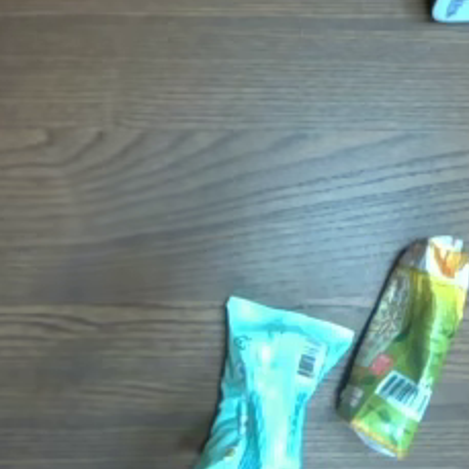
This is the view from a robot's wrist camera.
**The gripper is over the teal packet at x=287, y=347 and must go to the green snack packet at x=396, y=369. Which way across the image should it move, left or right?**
right

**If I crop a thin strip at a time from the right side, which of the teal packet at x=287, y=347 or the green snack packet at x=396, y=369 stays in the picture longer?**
the teal packet

